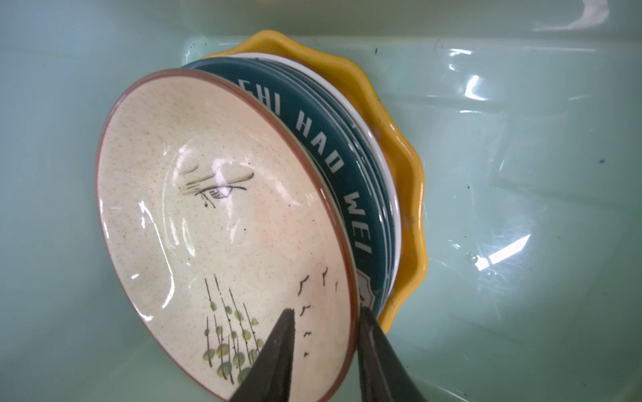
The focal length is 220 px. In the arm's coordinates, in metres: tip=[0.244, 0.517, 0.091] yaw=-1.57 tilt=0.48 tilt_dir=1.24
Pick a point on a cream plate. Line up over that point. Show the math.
Cream plate: pixel (215, 226)
Where the gripper would land: (335, 294)
Gap right in the image: about -0.085 m
Gap up in the image: about 0.013 m
Image right, in the arm's axes = (cos(yaw), sin(yaw)) = (cos(-1.57), sin(-1.57)) = (0.001, -1.000)
Image up, in the arm's axes = (-sin(yaw), cos(yaw)) = (1.000, 0.001)
Move = gap right * image right + gap up * image up = -0.085 * (0.001, -1.000) + 0.013 * (1.000, 0.001) = (0.013, 0.085) m
New position = tip + move = (0.244, 0.517) + (0.013, 0.085) = (0.257, 0.602) m
Length of the move = sqrt(0.013^2 + 0.085^2) = 0.086 m
Lined up before moving (within 0.02 m)? 0.086 >= 0.02, so no
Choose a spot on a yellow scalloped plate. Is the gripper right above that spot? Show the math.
Yellow scalloped plate: pixel (400, 139)
Where the gripper would land: (335, 294)
Gap right in the image: about 0.019 m
Gap up in the image: about 0.066 m
Image right, in the arm's axes = (cos(yaw), sin(yaw)) = (cos(-1.57), sin(-1.57)) = (0.001, -1.000)
Image up, in the arm's axes = (-sin(yaw), cos(yaw)) = (1.000, 0.001)
Move = gap right * image right + gap up * image up = 0.019 * (0.001, -1.000) + 0.066 * (1.000, 0.001) = (0.066, -0.019) m
New position = tip + move = (0.244, 0.517) + (0.066, -0.019) = (0.310, 0.498) m
Length of the move = sqrt(0.066^2 + (-0.019)^2) = 0.069 m
Lined up (within 0.02 m)? 0.069 >= 0.02, so no
